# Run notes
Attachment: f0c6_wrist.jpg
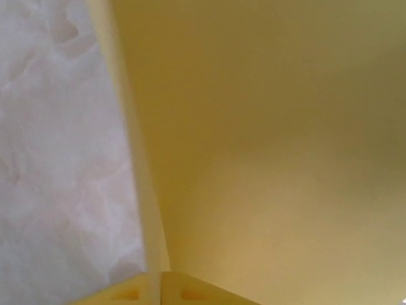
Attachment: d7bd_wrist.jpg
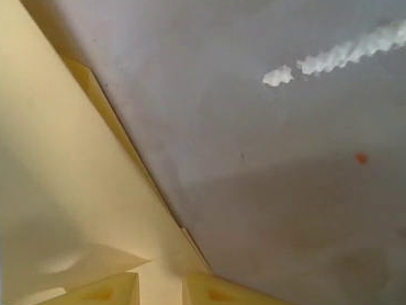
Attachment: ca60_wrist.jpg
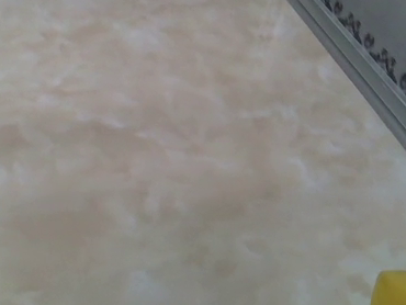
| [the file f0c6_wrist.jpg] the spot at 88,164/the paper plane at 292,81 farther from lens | The spot at 88,164. |
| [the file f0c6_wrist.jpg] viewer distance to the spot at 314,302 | 13.0cm. |
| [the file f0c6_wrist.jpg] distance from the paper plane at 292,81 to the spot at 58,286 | 16.2cm. |
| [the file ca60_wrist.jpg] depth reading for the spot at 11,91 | 26.9cm. |
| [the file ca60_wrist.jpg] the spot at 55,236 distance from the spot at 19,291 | 3.1cm. |
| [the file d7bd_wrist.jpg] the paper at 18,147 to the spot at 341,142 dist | 10.0cm. |
